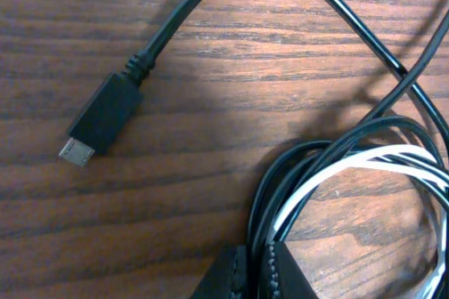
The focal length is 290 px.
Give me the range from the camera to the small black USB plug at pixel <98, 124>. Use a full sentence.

The small black USB plug at pixel <98, 124> has a depth from the camera of 8.4 centimetres.

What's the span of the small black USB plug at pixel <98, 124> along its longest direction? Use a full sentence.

The physical length of the small black USB plug at pixel <98, 124> comes to roughly 3.0 centimetres.

